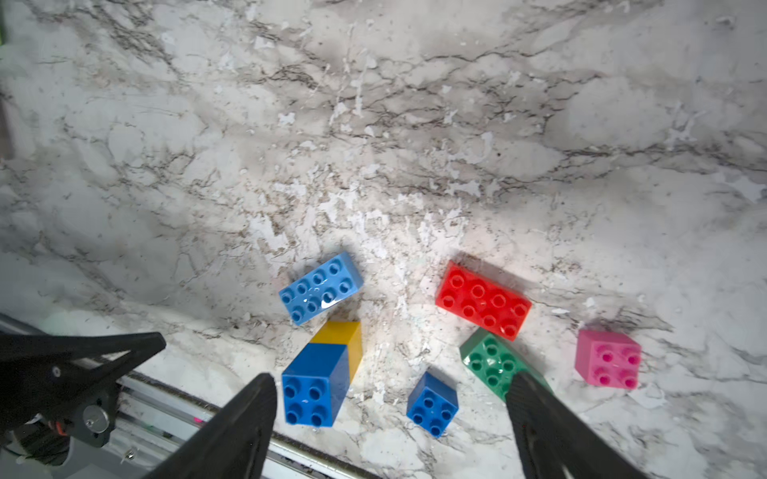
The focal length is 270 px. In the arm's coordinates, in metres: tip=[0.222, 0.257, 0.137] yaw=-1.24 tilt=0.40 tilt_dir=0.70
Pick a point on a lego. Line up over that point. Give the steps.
Lego: at (483, 300)
Where the gripper would land: (410, 286)
Gap right in the image ≈ 0.056 m
Gap up in the image ≈ -0.003 m
Image right, in the arm's axes = (cos(yaw), sin(yaw)) = (cos(-1.24), sin(-1.24)) = (0.325, -0.946)
Image up, in the arm's axes = (-sin(yaw), cos(yaw)) = (0.946, 0.325)
Move = gap right * image right + gap up * image up = 0.056 * (0.325, -0.946) + (-0.003) * (0.946, 0.325) = (0.015, -0.054) m
Goal = tip + move = (0.222, 0.257) + (0.015, -0.054) = (0.237, 0.203) m
Length of the move = sqrt(0.015^2 + (-0.054)^2) = 0.056 m
Lined up to begin with (within 0.02 m)? 0.056 >= 0.02, so no
